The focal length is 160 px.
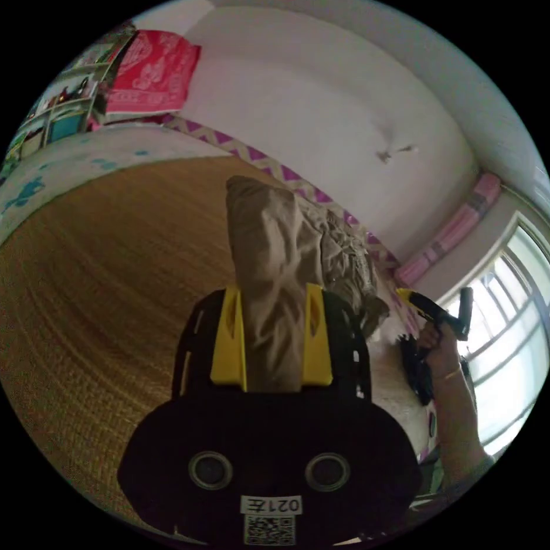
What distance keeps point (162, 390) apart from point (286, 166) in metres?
1.766

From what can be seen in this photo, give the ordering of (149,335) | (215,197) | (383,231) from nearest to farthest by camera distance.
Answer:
(149,335) → (215,197) → (383,231)

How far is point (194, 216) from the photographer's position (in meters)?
0.475

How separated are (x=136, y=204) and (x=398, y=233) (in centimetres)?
236.8

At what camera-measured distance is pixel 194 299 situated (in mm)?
310

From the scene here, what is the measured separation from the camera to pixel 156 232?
351 millimetres

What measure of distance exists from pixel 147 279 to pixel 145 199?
317 millimetres

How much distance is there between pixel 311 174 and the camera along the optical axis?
1.444 m

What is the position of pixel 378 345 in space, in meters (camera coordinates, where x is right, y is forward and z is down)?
(0.465, 0.613, 0.312)

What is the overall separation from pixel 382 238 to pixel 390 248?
213mm

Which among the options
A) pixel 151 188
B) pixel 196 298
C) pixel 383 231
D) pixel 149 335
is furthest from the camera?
pixel 383 231

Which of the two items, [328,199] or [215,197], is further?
[328,199]

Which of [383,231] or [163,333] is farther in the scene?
[383,231]

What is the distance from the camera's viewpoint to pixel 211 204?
1.875ft

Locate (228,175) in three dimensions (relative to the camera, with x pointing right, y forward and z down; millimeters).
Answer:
(-279, 872, -602)

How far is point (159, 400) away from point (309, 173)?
181.5 cm

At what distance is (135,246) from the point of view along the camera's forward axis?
29.4cm

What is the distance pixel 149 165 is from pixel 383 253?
7.818ft

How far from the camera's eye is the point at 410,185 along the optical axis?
1.328 meters

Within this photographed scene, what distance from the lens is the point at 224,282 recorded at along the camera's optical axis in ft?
1.258

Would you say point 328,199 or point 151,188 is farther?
point 328,199

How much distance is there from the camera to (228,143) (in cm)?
128.4

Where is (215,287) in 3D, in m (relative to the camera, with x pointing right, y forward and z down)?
(-0.135, 0.359, 0.027)
